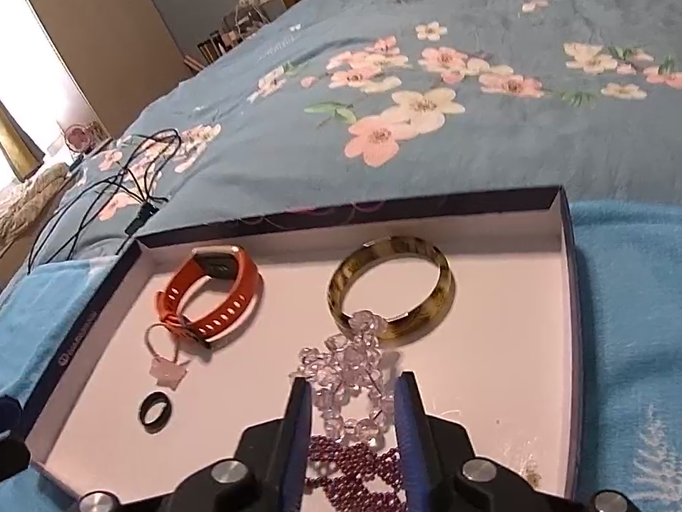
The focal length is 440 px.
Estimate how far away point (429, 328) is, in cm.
19.3
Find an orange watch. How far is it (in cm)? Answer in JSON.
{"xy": [226, 263], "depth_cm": 25.7}
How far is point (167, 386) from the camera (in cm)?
22.8
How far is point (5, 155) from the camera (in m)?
1.845
